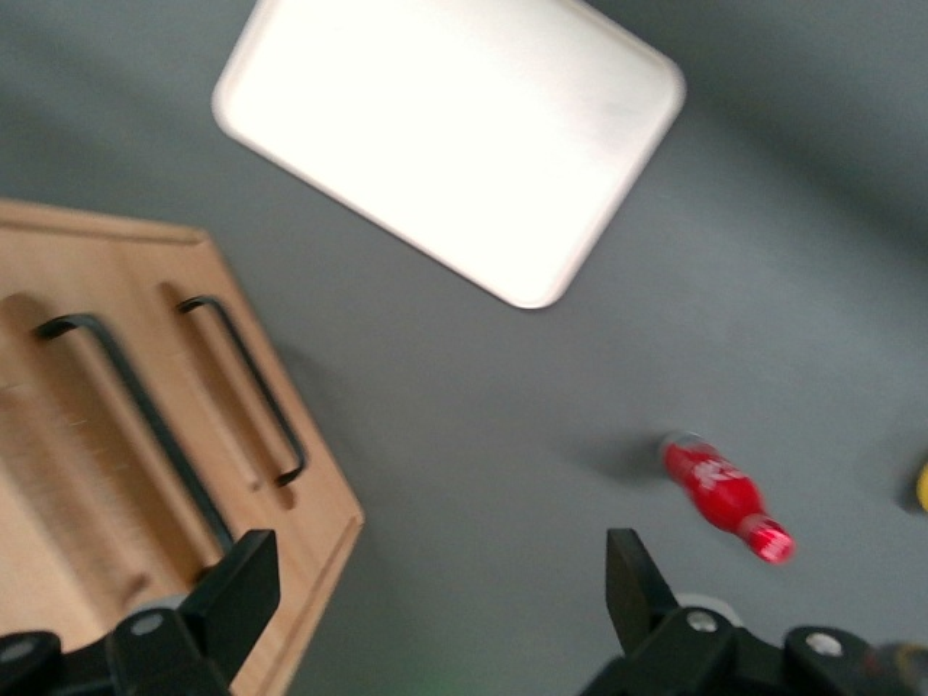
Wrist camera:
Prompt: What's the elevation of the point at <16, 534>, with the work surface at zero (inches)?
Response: It's 13.5 inches up.

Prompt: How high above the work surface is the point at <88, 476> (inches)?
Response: It's 11.7 inches up.

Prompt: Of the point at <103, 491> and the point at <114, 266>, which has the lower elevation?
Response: It's the point at <114, 266>.

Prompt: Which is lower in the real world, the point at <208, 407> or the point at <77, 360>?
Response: It's the point at <208, 407>.

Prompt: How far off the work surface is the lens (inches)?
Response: The camera is at 22.4 inches.

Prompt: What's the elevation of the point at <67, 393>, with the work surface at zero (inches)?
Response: Its height is 11.0 inches.

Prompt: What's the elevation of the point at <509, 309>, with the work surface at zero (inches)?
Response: It's 0.0 inches up.

